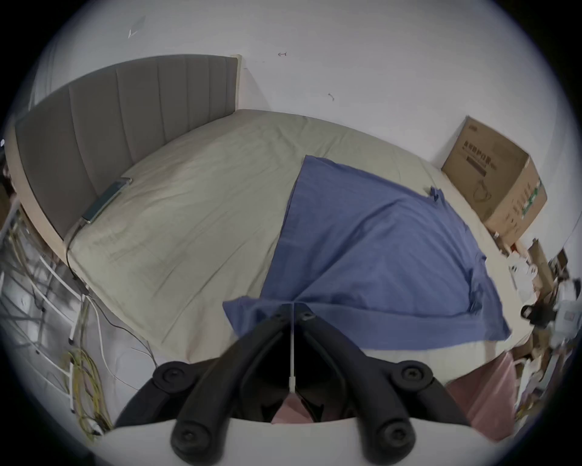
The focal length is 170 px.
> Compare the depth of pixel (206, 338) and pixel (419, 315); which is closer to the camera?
Pixel (206, 338)
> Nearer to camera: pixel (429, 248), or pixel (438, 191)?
Pixel (429, 248)
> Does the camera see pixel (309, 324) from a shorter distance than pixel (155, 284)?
Yep
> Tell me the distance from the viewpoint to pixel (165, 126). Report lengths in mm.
434 mm
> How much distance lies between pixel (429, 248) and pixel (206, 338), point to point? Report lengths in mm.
439 mm
